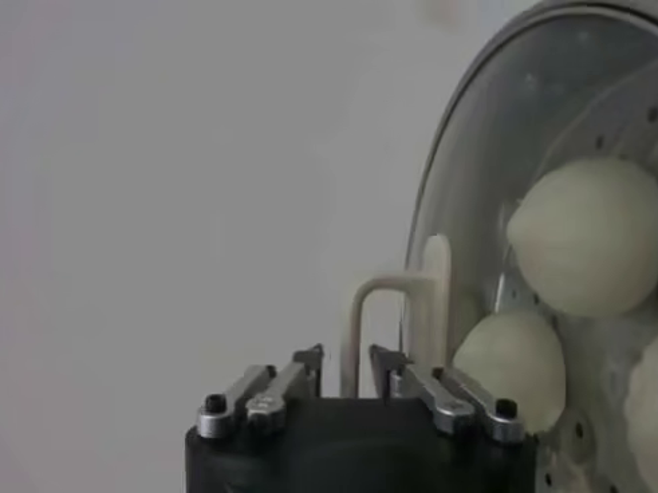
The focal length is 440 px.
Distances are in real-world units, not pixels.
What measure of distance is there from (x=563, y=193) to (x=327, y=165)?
1.160ft

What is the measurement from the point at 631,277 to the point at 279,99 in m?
0.428

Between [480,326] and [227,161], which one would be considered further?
[227,161]

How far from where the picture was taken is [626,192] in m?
0.177

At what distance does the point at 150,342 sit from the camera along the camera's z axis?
515 millimetres

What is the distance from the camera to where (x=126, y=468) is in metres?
0.509

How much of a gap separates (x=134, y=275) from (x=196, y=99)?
0.715 ft

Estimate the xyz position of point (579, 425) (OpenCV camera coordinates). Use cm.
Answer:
(13.4, 9.6, 23.3)

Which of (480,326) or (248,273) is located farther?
(248,273)

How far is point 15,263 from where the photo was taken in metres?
0.511

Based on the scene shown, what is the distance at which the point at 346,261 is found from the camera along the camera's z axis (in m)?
0.521

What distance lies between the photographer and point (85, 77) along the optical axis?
515 millimetres

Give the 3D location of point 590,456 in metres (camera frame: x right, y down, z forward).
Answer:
(0.134, 0.108, 0.223)

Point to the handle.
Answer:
(432,311)

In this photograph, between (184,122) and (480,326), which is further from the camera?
(184,122)

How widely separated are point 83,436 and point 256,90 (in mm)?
450

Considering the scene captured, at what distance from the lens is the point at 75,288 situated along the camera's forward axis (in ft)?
1.688

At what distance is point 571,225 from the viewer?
181mm
